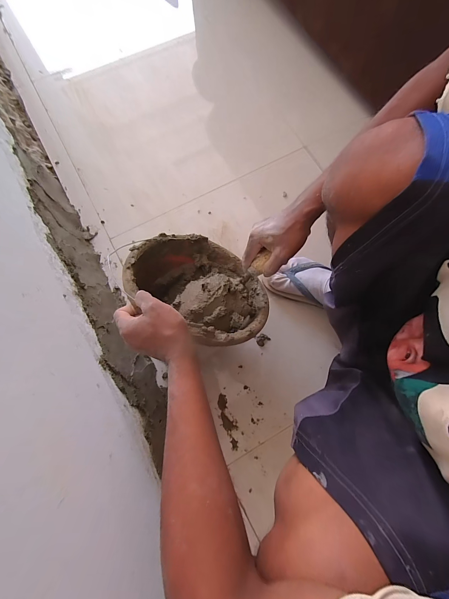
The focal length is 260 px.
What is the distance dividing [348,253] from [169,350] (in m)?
0.234

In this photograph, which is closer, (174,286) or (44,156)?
(174,286)

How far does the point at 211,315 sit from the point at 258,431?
315 millimetres

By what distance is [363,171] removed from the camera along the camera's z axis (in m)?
0.217

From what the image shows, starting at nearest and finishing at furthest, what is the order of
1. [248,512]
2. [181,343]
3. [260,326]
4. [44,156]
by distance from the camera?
[181,343]
[260,326]
[248,512]
[44,156]

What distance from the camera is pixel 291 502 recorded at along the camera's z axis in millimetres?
229

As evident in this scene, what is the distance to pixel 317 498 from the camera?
21.6 centimetres

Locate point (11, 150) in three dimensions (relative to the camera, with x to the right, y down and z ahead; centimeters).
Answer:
(-42.2, -29.5, 51.9)

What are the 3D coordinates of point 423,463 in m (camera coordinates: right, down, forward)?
(0.182, 0.150, 0.240)

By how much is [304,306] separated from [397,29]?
1.759 feet

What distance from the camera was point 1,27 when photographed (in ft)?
2.828

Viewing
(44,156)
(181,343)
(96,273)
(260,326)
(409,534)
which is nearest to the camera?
(409,534)

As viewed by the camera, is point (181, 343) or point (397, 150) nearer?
point (397, 150)

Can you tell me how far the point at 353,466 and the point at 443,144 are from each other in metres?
0.266

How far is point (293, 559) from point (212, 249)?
0.470m

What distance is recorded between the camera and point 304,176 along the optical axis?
734 mm

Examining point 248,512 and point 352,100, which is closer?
point 248,512

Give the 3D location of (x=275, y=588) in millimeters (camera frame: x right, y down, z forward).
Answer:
(33, 187, 169)

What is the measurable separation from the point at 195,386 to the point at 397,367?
217 mm

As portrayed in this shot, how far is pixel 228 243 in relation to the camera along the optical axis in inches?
26.64

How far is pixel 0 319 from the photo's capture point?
29.8cm

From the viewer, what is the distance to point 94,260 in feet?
2.076

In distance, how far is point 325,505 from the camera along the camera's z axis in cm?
20.9
